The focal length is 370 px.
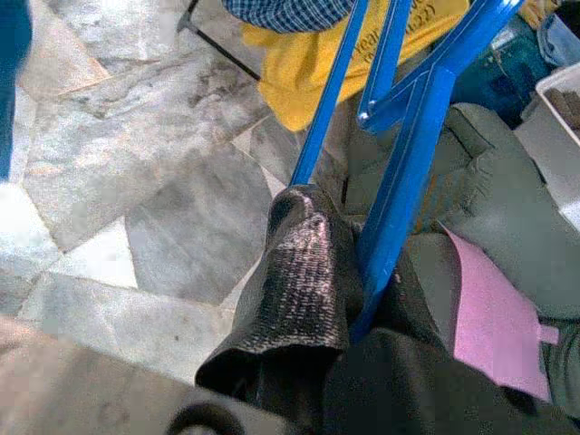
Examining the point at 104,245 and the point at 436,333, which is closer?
the point at 436,333

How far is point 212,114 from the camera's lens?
942mm

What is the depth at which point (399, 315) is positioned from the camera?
0.063 m

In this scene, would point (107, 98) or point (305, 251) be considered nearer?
point (305, 251)

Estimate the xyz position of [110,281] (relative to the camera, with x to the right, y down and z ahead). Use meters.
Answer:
(-0.360, 0.137, 0.721)

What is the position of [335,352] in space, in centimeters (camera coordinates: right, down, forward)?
(0.8, 2.5, 6.6)

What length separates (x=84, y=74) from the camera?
2.642 ft

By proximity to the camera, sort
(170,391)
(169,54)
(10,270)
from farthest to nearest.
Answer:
(169,54), (10,270), (170,391)

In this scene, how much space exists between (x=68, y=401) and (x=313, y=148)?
4.29 inches

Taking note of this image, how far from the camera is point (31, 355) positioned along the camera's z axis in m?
0.049

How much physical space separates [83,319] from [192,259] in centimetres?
24.1

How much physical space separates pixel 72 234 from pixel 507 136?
3.143 feet

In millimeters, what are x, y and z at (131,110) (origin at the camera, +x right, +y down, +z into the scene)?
(-367, -236, 837)

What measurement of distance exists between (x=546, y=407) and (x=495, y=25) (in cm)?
7.8

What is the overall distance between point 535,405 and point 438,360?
24 millimetres

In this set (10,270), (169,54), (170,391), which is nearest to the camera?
(170,391)

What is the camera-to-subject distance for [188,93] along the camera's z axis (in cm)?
91.5

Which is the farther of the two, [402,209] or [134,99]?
[134,99]

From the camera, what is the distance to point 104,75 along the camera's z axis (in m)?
0.826

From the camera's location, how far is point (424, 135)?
7.6 cm

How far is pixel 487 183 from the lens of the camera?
2.501ft

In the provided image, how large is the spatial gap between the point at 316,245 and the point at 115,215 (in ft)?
2.598

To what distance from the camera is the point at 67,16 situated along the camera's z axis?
81.3 cm
